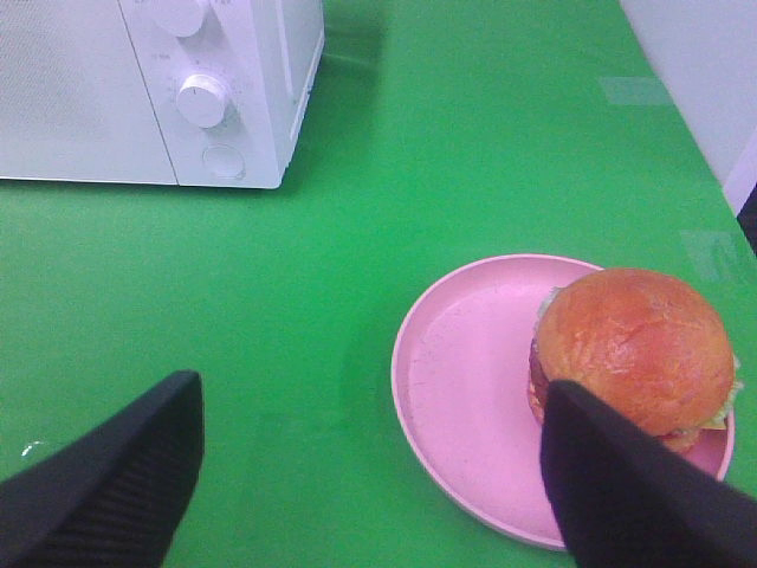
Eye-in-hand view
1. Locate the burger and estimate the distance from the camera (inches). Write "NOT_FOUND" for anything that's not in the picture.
(635,346), 11.5 in
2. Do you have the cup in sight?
no
